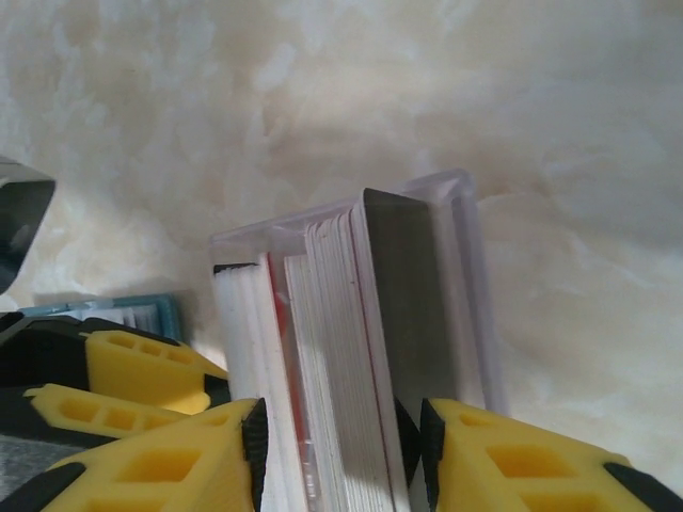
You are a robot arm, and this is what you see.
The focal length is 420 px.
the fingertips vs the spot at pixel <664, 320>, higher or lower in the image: lower
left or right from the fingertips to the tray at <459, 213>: right
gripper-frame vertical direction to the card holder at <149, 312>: down
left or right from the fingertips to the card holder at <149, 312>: left
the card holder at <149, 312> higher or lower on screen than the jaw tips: higher
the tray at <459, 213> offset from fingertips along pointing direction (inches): 3
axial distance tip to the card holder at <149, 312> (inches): 5
